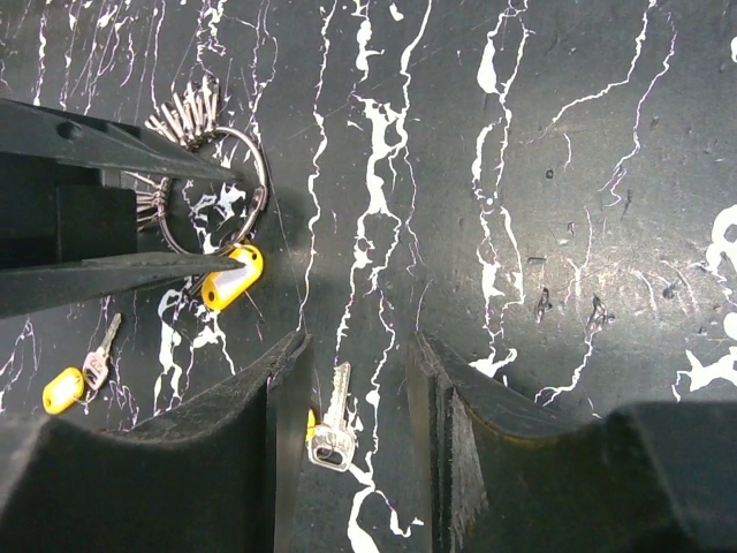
What depth does the camera see the spot at [601, 154] at (centimeters)? A rough figure will do.
=> 19
At which pixel can you see a yellow tag, and how far away, in centimeters?
=> [229, 277], 26 centimetres
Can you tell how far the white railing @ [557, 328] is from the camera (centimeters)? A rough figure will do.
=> not in frame
How much extra distance from the camera does the spot at [313, 107] have compared with the spot at [479, 280] (centimeters)? A rough figure will do.
=> 5
